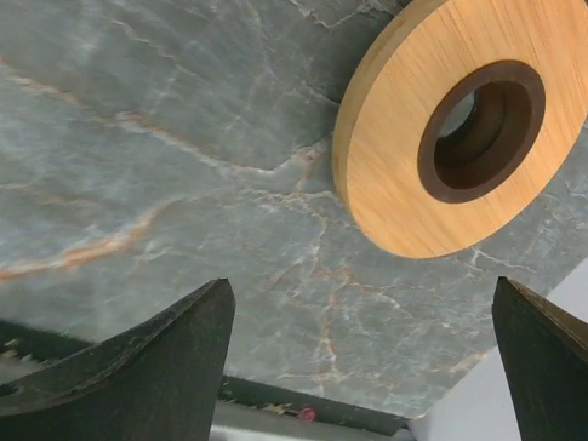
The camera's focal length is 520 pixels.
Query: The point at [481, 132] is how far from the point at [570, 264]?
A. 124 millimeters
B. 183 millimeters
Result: B
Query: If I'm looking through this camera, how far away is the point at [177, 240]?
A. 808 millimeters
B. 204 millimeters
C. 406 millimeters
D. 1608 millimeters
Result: B
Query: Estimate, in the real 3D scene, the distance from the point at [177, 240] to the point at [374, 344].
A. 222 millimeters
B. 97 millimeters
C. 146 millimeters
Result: C
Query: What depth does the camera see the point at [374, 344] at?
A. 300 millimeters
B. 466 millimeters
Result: A
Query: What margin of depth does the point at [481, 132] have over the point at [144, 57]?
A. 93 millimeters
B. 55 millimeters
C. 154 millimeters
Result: B
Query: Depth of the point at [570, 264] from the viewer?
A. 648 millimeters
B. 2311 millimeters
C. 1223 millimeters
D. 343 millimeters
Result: D
